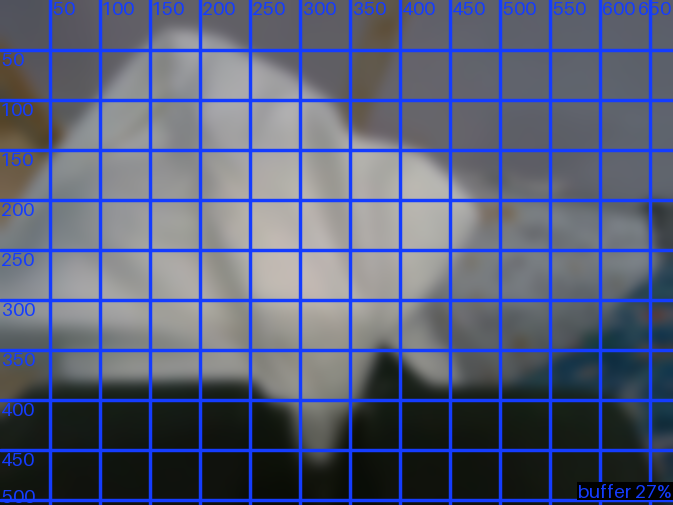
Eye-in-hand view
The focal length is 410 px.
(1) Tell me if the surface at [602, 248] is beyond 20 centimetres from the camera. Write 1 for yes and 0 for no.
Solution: 1
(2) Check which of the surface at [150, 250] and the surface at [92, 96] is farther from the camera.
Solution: the surface at [92, 96]
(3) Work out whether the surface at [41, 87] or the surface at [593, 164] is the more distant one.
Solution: the surface at [593, 164]
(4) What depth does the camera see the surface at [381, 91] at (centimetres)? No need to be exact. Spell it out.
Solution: forty-two centimetres
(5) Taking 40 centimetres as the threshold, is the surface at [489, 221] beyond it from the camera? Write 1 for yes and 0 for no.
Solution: 1
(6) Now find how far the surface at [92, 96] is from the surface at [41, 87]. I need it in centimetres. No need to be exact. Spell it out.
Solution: five centimetres
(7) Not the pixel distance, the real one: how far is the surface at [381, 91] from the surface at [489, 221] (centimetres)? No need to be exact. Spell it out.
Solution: twenty-one centimetres
